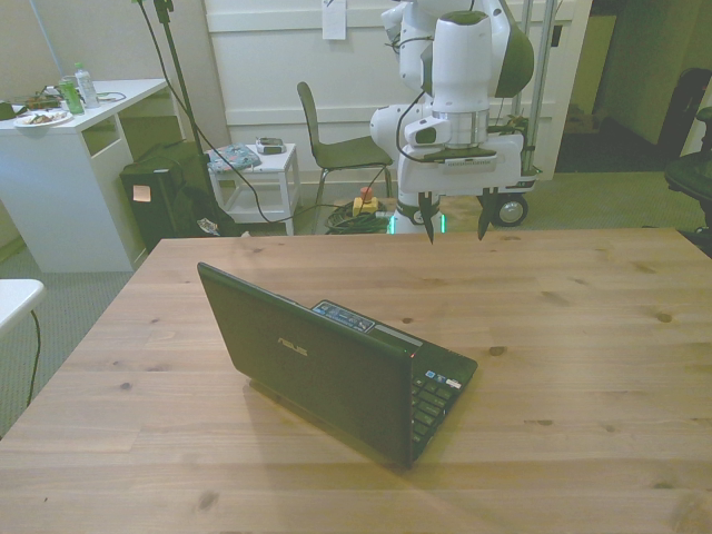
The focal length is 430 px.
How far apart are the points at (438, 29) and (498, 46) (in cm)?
12.2
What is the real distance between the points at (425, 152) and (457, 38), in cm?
16.0
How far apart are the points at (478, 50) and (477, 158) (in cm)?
15.7
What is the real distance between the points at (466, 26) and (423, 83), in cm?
11.5
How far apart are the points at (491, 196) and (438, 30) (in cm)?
26.4
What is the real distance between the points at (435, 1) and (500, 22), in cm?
14.5
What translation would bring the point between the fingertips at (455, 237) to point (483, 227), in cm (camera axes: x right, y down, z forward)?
4.3, -1.6, -2.1
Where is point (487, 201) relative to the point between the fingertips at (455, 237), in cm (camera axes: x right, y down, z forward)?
4.4, -5.6, -4.3
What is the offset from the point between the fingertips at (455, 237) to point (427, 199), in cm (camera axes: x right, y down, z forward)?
-5.6, -6.0, -4.4
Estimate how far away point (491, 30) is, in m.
0.59
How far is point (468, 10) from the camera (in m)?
0.61
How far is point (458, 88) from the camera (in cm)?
61.4
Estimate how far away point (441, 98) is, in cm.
63.7
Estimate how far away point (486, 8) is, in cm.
73.7
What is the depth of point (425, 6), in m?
0.81
